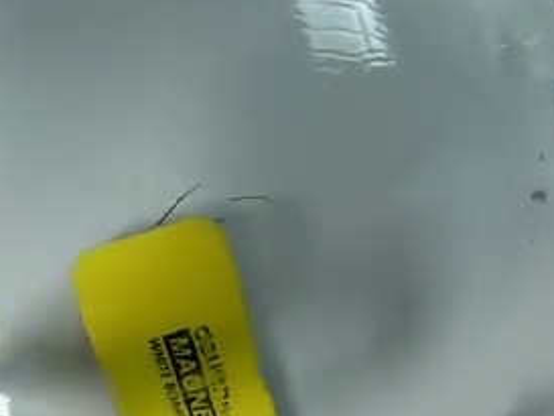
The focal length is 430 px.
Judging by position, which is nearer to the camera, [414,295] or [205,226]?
[205,226]

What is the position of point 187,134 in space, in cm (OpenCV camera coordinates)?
(-3.3, -2.8, 16.0)

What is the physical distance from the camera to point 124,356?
0.116 metres

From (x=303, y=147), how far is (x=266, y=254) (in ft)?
0.154

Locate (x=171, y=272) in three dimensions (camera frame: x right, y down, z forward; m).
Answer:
(-0.031, 0.019, 0.124)

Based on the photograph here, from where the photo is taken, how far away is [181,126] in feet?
0.523

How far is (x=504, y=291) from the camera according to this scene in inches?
8.27

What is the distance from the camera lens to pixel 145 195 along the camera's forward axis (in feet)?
0.493

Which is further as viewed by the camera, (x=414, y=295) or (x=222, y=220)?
(x=414, y=295)

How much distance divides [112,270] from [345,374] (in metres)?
0.106

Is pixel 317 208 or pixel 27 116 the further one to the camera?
pixel 317 208

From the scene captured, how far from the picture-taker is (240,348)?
0.415 ft

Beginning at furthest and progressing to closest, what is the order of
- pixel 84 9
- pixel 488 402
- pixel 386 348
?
pixel 488 402, pixel 386 348, pixel 84 9

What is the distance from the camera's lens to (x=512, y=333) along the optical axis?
21.0 centimetres

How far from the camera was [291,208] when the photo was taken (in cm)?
17.0

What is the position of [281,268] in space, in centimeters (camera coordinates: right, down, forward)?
(0.2, 2.3, 16.5)

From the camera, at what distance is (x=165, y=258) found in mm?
124

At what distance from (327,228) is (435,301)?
67 millimetres

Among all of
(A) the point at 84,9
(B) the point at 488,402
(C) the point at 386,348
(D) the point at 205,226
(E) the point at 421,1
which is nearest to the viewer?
(D) the point at 205,226

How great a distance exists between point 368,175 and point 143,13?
117 mm

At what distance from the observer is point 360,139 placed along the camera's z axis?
7.36 inches

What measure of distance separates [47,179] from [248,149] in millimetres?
78

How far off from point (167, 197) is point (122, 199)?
0.016 metres
